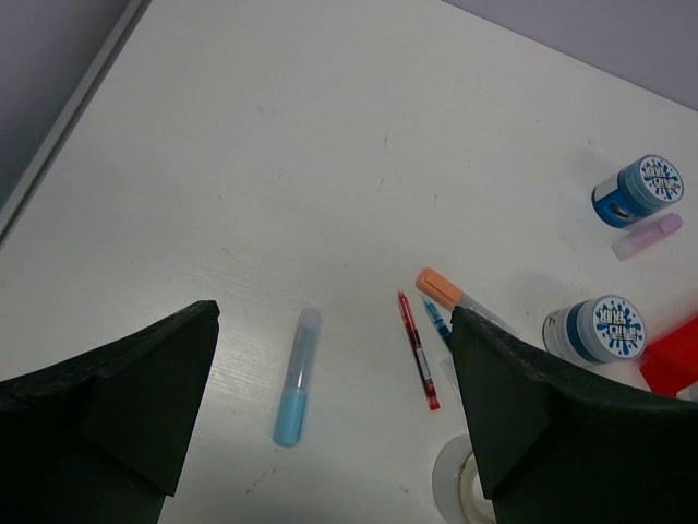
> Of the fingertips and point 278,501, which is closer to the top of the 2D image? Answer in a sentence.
The fingertips are closer to the top edge than point 278,501.
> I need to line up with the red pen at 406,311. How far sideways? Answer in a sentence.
Relative to the jaws, the side-to-side position of the red pen at 406,311 is 6.1cm right.
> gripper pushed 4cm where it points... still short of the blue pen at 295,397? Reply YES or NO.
YES
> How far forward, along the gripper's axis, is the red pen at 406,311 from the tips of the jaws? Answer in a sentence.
Looking down the gripper's axis, the fingertips are behind the red pen at 406,311 by 15.3cm.
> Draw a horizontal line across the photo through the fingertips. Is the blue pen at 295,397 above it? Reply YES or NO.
NO.
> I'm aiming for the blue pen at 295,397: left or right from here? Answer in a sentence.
From the hand's current position, the blue pen at 295,397 is to the left.
